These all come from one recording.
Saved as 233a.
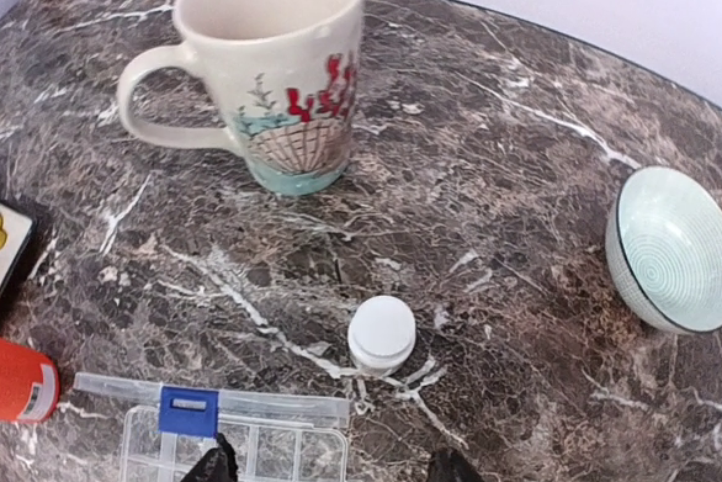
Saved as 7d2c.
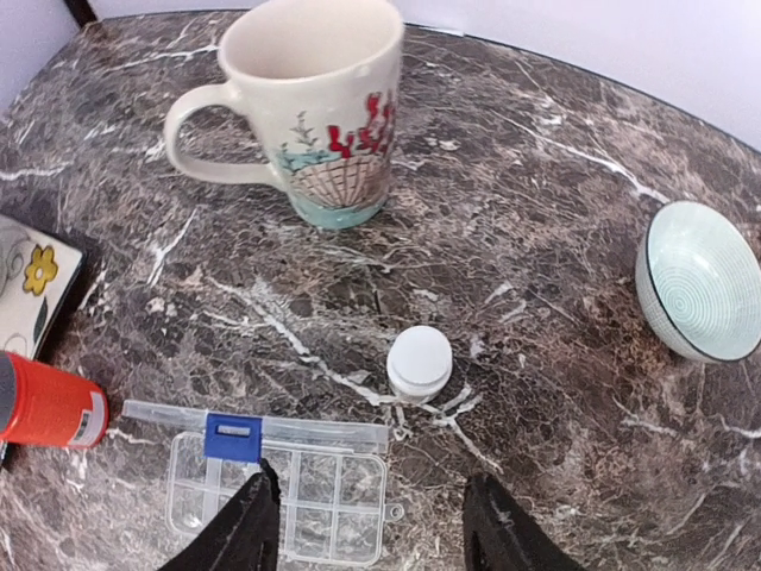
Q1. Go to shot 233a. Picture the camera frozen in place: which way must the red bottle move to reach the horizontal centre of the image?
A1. right

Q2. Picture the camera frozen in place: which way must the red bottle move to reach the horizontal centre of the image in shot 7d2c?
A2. right

